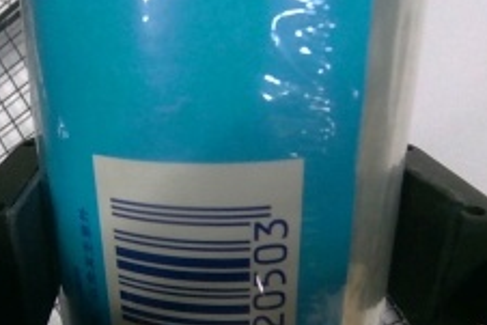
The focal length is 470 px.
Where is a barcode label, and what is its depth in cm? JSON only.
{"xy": [199, 274], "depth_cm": 6.9}
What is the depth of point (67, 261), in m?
0.081
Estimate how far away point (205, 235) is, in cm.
6.7
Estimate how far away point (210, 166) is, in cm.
6.5
